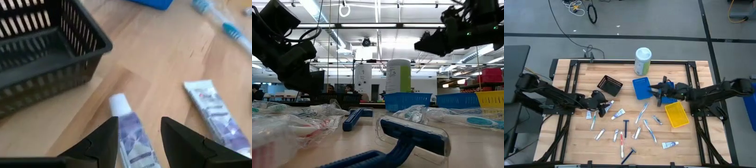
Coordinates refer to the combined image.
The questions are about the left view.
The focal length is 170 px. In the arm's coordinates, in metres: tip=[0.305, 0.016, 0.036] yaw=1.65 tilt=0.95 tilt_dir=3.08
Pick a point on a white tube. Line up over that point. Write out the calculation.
White tube: at (133, 141)
Spot straight below the gripper: (131, 140)
Gap right in the image ≈ 0.001 m
Gap up in the image ≈ -0.001 m
Image right, in the arm's axes = (cos(yaw), sin(yaw)) = (cos(1.65), sin(1.65)) = (-0.079, 0.997)
Image up, in the arm's axes = (-sin(yaw), cos(yaw)) = (-0.997, -0.079)
Move = gap right · image right + gap up · image up = 0.001 · (-0.079, 0.997) + (-0.001) · (-0.997, -0.079) = (0.001, 0.001) m
Target = tip + move = (0.305, 0.016) + (0.001, 0.001) = (0.306, 0.017) m
Distance to move = √(0.001² + 0.001²) = 0.001 m
Lined up before moving (within 0.02 m)? 0.001 < 0.02, so yes
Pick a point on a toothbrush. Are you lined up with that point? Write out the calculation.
Toothbrush: at (242, 39)
Spot straight below the gripper: (131, 140)
Gap right in the image ≈ 0.164 m
Gap up in the image ≈ 0.158 m
Image right, in the arm's axes = (cos(yaw), sin(yaw)) = (cos(1.65), sin(1.65)) = (-0.079, 0.997)
Image up, in the arm's axes = (-sin(yaw), cos(yaw)) = (-0.997, -0.079)
Move = gap right · image right + gap up · image up = 0.164 · (-0.079, 0.997) + 0.158 · (-0.997, -0.079) = (-0.170, 0.151) m
Target = tip + move = (0.305, 0.016) + (-0.170, 0.151) = (0.135, 0.167) m
Distance to move = √((-0.170)² + 0.151²) = 0.227 m
Lined up (within 0.02 m)? 0.227 ≥ 0.02, so no
